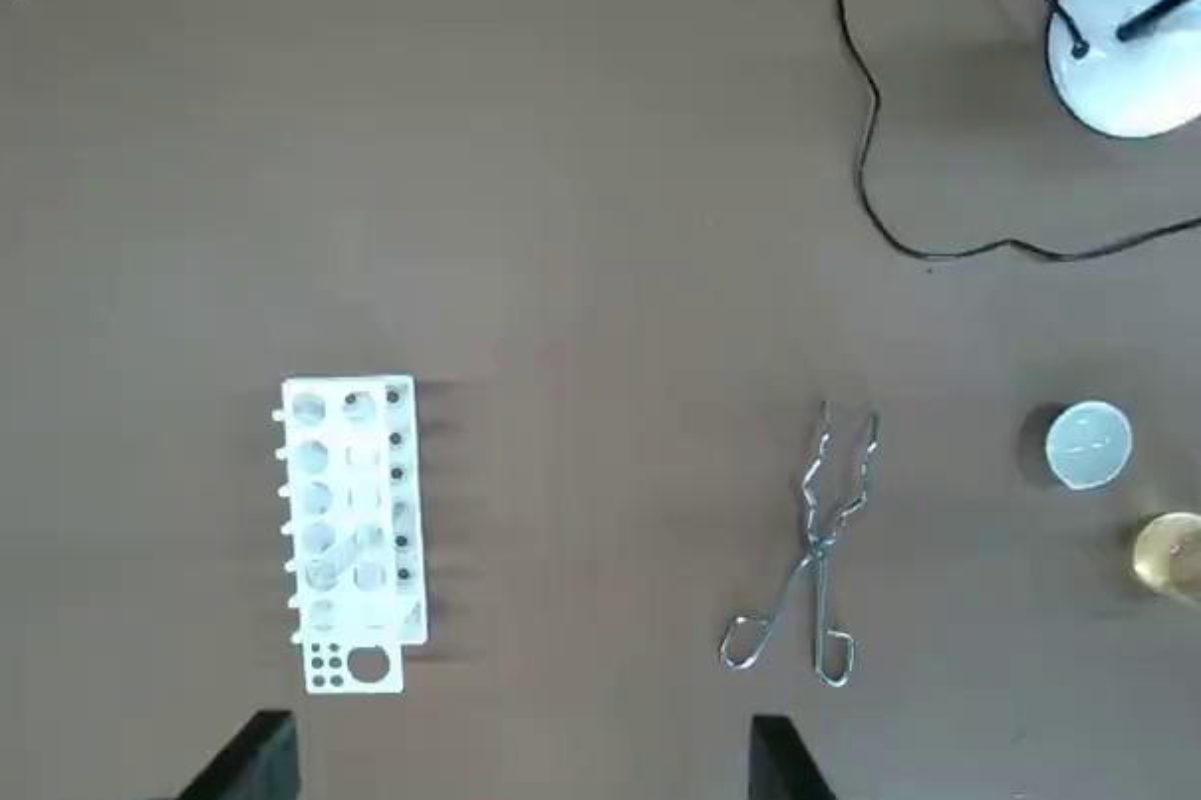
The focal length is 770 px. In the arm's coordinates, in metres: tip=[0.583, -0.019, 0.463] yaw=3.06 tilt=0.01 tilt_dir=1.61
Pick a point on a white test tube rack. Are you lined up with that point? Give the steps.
White test tube rack: at (354, 534)
Spot straight below the gripper: (567, 457)
Gap right in the picture ≈ -0.147 m
Gap up in the picture ≈ -0.043 m
Picture right, in the arm's axes = (cos(yaw), sin(yaw)) = (cos(3.06), sin(3.06)) = (-0.997, 0.082)
Picture up, in the arm's axes = (-sin(yaw), cos(yaw)) = (-0.082, -0.997)
Move = gap right · picture right + gap up · picture up = -0.147 · (-0.997, 0.082) + (-0.043) · (-0.082, -0.997) = (0.150, 0.031) m
Target = tip + move = (0.583, -0.019) + (0.150, 0.031) = (0.733, 0.012) m
Distance to move = √(0.150² + 0.031²) = 0.153 m
Lined up (within 0.02 m)? 0.153 ≥ 0.02, so no
